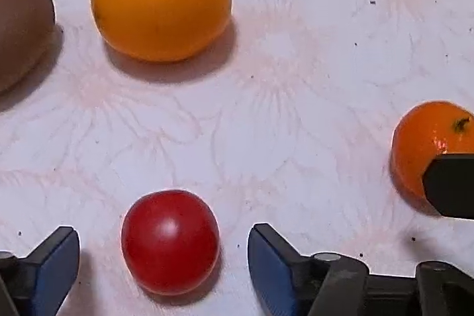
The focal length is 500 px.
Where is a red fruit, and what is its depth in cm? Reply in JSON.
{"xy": [170, 243], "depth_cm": 13.9}
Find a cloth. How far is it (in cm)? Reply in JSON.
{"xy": [338, 76], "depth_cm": 21.1}
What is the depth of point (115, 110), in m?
0.210
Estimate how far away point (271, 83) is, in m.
0.212
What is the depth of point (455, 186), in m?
0.128
